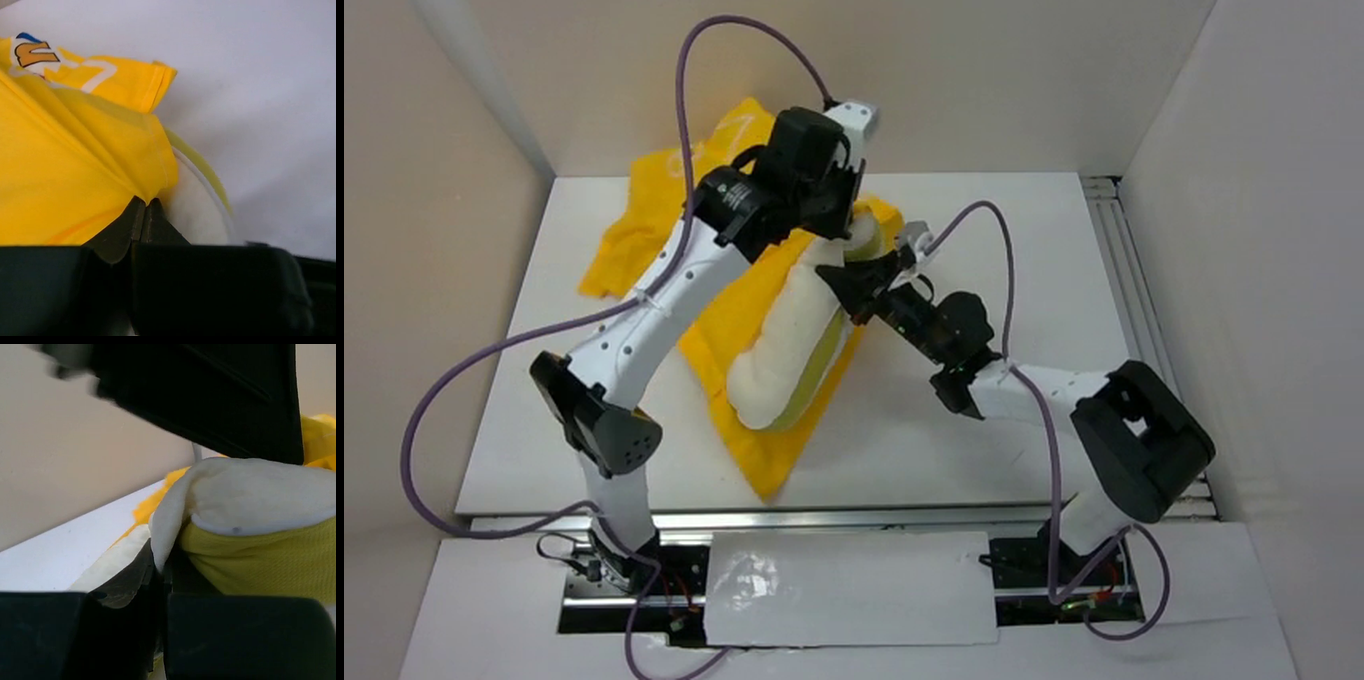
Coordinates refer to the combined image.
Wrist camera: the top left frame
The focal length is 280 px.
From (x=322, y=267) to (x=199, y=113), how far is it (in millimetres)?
348

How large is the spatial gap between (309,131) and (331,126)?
0.137 feet

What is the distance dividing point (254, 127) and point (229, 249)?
467 mm

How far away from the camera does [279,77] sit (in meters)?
0.482

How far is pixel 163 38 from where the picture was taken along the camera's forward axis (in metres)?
0.466

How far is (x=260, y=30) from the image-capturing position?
19.07 inches

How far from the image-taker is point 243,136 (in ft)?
1.543

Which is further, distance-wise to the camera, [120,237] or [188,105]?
[188,105]

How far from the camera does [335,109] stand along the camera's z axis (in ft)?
1.604

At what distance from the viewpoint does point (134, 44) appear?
460 mm

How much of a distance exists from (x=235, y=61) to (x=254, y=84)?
5.2cm

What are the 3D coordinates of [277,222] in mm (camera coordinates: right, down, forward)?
(183, 92, 465)

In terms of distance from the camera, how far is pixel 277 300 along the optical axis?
3.0cm

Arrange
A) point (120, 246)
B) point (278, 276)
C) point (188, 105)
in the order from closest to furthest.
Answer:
1. point (278, 276)
2. point (120, 246)
3. point (188, 105)

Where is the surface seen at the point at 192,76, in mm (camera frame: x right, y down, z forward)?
(41, -156, 467)

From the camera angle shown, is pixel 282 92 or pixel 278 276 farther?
pixel 282 92

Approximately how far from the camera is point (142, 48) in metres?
0.461

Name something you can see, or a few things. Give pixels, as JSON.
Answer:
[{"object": "pillowcase", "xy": [40, 140]}]
